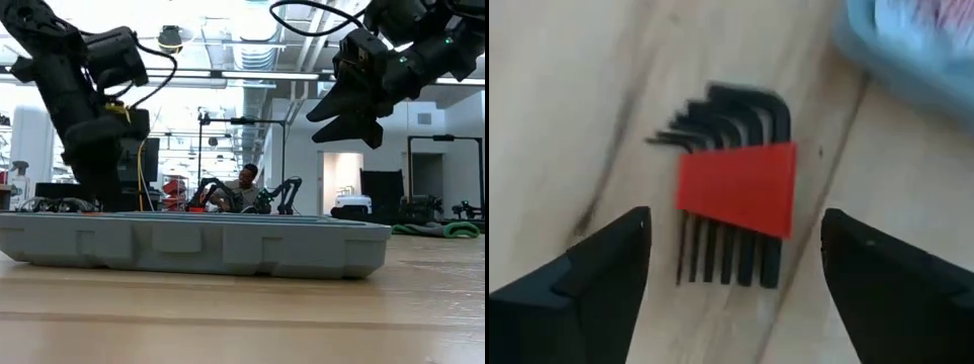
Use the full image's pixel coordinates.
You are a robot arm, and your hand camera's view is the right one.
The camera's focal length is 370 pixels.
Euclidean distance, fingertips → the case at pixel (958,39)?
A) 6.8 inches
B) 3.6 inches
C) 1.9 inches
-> B
